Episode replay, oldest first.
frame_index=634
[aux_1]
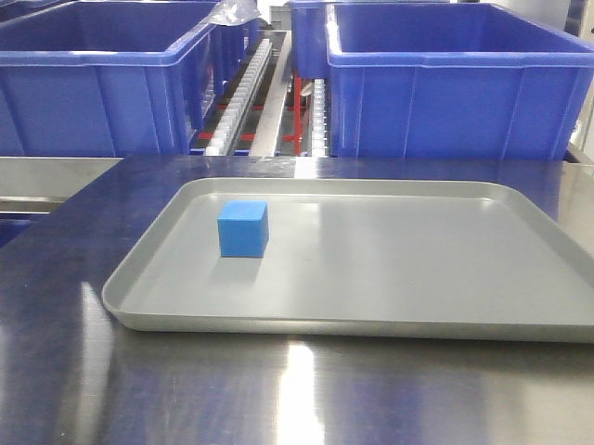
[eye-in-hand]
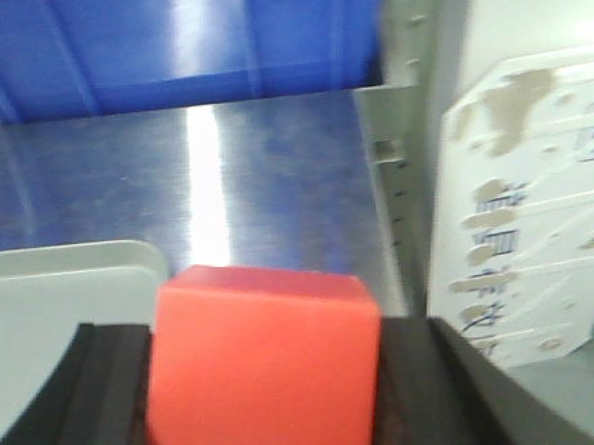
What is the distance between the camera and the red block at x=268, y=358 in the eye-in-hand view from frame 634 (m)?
~0.098 m
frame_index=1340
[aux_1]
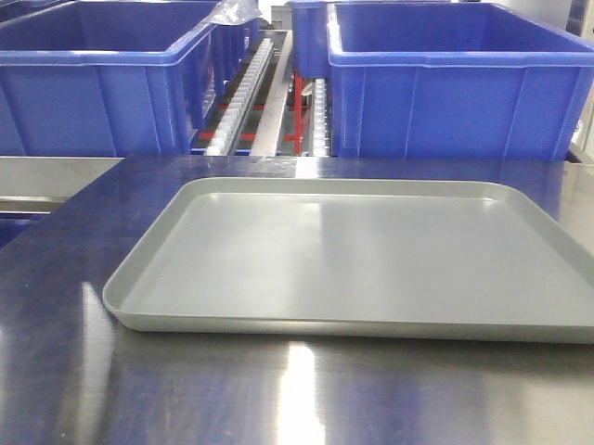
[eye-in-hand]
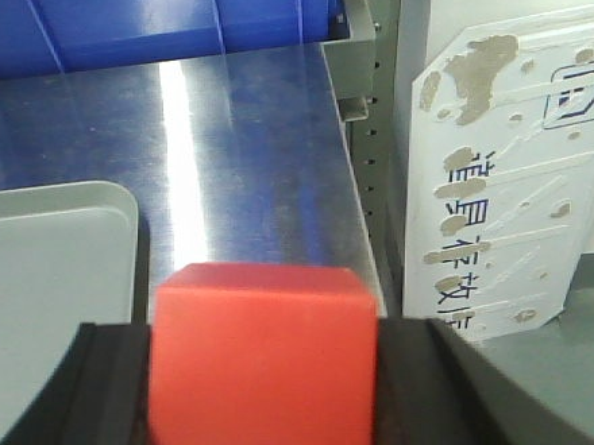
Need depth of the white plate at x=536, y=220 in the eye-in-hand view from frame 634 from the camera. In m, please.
~0.942 m
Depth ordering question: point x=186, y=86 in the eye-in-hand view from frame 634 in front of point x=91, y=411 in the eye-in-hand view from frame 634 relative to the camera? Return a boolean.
false
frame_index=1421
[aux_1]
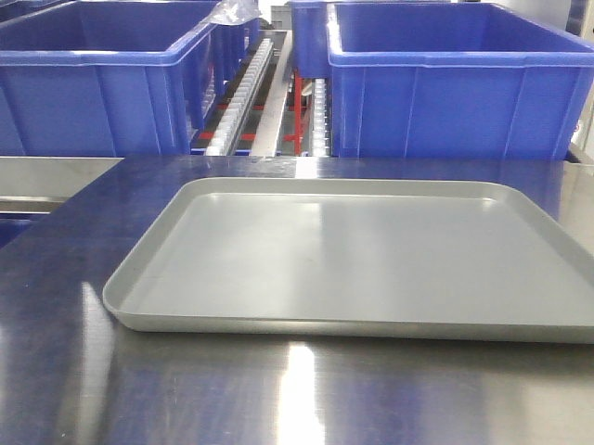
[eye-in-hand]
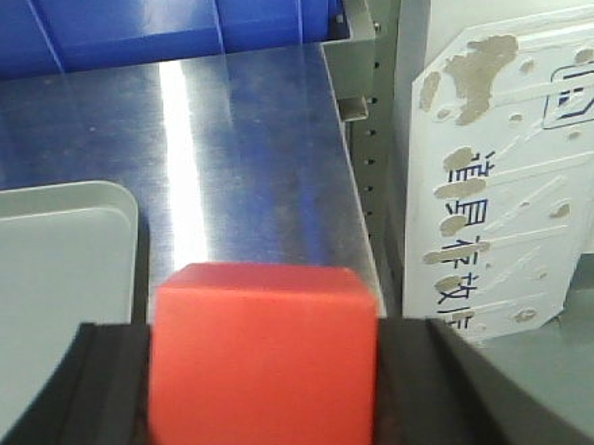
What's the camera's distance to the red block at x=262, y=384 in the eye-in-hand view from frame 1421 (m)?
~0.098 m
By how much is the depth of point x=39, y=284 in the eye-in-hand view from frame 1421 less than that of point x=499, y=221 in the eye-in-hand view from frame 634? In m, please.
0.548 m
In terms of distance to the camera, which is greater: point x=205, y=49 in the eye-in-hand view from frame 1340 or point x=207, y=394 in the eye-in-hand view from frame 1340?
point x=205, y=49 in the eye-in-hand view from frame 1340
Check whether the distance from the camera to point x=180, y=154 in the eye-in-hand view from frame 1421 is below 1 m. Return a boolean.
true
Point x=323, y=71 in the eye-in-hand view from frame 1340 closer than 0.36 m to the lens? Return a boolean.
false
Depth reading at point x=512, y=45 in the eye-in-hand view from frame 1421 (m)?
~0.794 m
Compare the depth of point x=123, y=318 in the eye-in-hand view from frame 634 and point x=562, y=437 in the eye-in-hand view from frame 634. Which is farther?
point x=123, y=318 in the eye-in-hand view from frame 634
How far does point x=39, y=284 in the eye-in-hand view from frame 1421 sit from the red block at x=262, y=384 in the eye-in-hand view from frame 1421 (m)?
~0.320 m
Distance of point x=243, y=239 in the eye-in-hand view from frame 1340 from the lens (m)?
~0.401 m
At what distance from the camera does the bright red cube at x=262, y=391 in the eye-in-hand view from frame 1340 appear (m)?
~0.098 m
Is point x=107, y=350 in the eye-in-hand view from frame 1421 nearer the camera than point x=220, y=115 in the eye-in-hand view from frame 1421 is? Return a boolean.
true
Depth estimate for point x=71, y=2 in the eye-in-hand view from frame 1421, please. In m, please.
~0.484 m
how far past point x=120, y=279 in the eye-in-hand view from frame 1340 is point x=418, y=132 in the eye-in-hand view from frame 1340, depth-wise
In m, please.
~0.471 m
